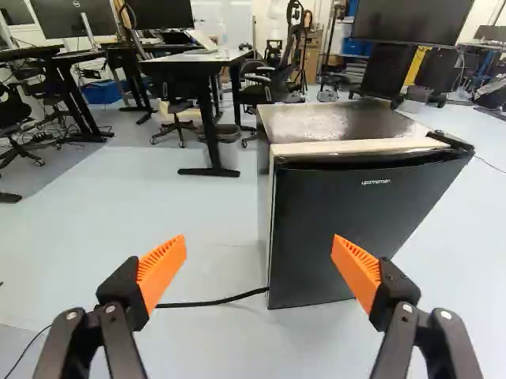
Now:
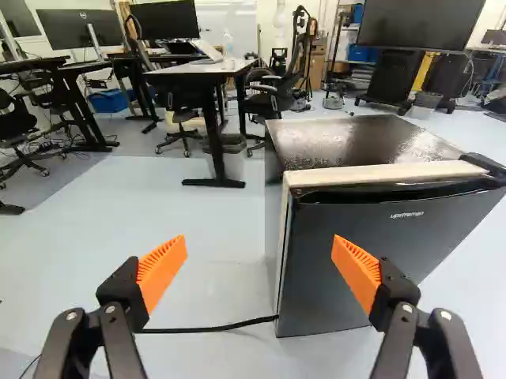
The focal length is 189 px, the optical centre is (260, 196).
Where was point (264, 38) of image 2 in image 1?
[259, 30]
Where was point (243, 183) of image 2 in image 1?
[238, 172]
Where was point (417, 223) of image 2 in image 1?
[387, 191]
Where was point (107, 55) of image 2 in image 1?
[101, 45]
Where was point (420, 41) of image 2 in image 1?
[412, 35]
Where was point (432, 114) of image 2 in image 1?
[423, 108]
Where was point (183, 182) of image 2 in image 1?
[179, 172]
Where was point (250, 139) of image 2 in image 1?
[245, 131]
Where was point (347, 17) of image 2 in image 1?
[342, 10]
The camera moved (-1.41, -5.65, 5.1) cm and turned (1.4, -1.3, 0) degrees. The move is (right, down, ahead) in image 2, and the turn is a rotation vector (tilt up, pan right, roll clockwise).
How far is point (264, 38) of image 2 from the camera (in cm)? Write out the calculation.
In image 1: (259, 30)
Lens distortion: small
Corrected for the turn = (259, 30) rotated by (-1.4, 1.3, 0) degrees = (263, 38)
Parallax in x = 263 - 264 = -1 px, too small to triangulate
Estimated depth ≈ 368.3 cm
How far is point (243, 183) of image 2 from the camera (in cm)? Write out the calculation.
In image 1: (238, 172)
Lens distortion: small
Corrected for the turn = (238, 172) rotated by (-1.4, 1.3, 0) degrees = (242, 177)
Parallax in y = 177 - 183 = -6 px, too small to triangulate
Estimated depth ≈ 159.8 cm
